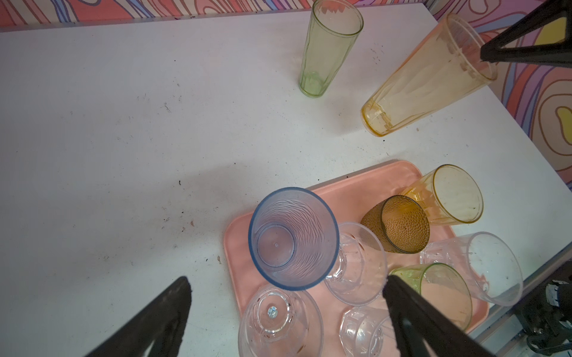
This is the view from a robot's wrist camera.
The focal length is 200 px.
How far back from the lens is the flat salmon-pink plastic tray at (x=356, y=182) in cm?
I'd say 37.0 centimeters.
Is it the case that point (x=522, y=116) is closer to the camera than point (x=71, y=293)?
no
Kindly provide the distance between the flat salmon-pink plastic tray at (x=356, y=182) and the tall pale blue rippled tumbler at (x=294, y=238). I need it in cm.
About 15.3 centimeters.
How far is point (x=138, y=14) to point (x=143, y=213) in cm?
About 41.3 centimeters apart.
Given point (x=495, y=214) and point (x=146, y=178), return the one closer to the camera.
The closer one is point (x=146, y=178).
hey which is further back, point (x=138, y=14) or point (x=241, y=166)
I think point (x=138, y=14).
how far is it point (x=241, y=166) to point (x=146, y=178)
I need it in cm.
Best guess: 14.4 centimeters.
